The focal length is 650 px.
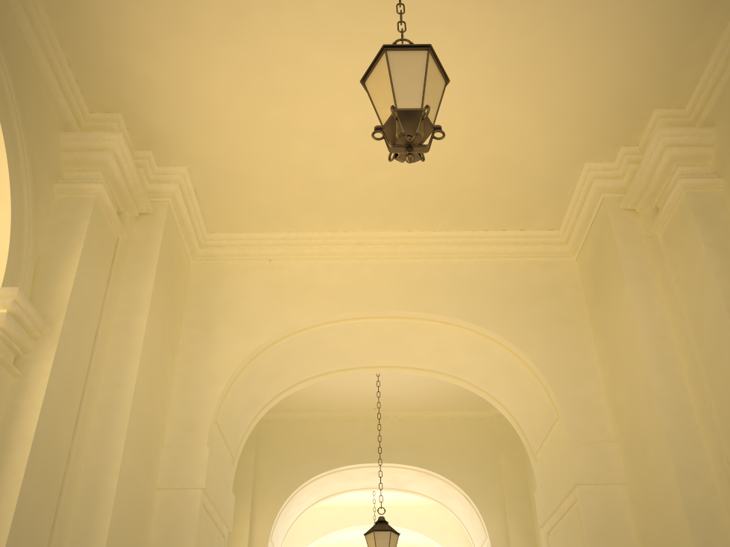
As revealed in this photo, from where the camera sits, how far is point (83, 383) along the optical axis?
533 centimetres

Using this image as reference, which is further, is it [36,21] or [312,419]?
[312,419]

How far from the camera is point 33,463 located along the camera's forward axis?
4409 mm

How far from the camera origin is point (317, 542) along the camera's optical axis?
15.1 metres

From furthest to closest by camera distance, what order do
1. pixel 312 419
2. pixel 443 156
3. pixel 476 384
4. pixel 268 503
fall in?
pixel 312 419, pixel 268 503, pixel 476 384, pixel 443 156

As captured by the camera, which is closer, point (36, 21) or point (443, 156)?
point (36, 21)

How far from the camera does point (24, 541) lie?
4199mm

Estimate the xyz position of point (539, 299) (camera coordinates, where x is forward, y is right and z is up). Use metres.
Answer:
(7.38, 1.96, -0.29)

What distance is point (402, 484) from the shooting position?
11509 mm

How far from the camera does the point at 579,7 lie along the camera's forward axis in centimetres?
568

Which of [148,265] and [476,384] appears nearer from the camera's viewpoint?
[148,265]

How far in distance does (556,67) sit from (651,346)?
2601 millimetres

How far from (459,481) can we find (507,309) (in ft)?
14.8

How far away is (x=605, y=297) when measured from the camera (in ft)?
22.2

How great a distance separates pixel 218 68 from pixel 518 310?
12.7 feet

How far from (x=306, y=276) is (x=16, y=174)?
325 cm

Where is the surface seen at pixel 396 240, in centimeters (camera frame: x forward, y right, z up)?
(770, 36, 37)

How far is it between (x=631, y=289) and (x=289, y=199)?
3.63 m

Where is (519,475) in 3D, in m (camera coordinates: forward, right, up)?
(10.56, 2.59, -3.35)

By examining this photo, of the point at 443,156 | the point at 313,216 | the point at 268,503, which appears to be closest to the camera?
the point at 443,156

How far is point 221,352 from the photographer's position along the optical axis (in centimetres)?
694

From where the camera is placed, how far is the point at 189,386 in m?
6.68

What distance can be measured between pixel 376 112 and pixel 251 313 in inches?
156
